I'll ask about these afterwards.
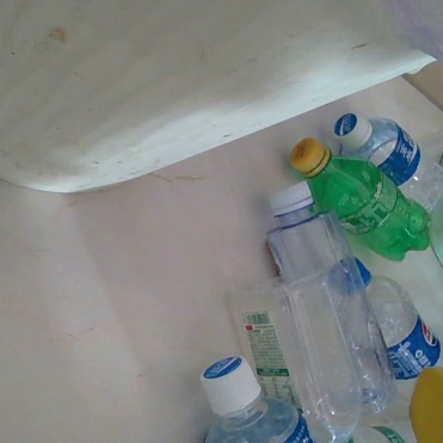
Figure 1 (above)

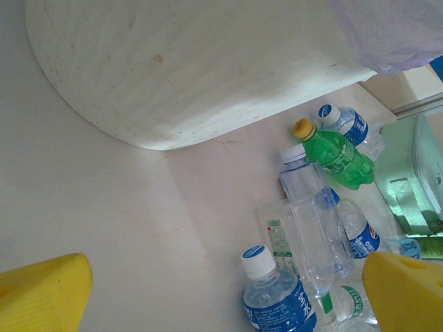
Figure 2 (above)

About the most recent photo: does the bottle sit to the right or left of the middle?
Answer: right
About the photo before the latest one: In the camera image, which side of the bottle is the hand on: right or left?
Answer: left
